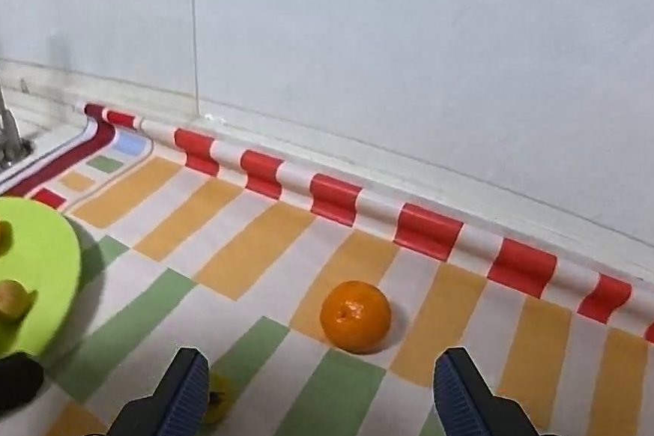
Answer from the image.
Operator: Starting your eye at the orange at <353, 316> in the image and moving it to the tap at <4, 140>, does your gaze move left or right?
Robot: Left
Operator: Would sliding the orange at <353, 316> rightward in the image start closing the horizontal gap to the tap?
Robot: No
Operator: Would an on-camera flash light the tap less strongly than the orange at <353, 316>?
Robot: Yes
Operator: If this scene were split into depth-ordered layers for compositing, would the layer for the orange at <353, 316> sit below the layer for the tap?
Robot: No
